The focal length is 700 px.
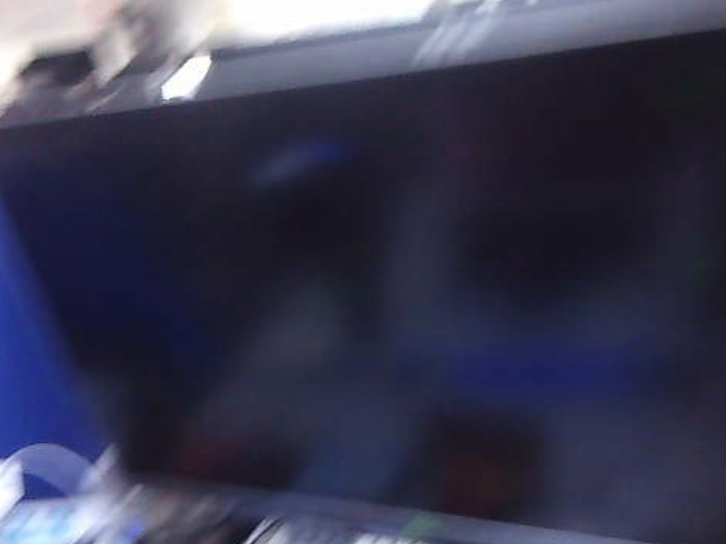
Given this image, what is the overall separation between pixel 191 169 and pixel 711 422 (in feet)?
1.20

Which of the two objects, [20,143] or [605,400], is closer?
[605,400]

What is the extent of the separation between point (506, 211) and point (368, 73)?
111 mm

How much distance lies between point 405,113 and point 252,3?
347.8 cm

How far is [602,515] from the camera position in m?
0.47

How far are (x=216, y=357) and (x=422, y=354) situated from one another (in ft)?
0.56

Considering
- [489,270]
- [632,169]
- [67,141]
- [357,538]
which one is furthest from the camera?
[357,538]

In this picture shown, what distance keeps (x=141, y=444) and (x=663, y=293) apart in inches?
18.28

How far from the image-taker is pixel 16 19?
143.90 inches

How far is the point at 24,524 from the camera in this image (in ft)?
2.55

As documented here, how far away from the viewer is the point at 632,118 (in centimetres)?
36.6

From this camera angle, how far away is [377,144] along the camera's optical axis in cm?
41.7

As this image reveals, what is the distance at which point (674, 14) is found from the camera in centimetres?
34.0

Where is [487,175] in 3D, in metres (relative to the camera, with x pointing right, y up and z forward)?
(0.071, 0.055, 0.400)

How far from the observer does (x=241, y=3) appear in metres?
3.62

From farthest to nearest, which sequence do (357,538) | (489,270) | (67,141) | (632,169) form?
(357,538)
(67,141)
(489,270)
(632,169)

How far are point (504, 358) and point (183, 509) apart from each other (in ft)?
1.50

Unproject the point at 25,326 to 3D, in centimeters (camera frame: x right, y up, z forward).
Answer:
(-39.0, -6.4, 85.5)

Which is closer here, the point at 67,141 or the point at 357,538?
the point at 67,141

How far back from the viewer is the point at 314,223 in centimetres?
45.5

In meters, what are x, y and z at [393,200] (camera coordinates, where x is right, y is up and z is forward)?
(0.018, 0.043, 0.428)

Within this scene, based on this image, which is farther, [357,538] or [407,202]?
[357,538]

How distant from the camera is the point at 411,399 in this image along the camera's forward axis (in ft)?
1.59
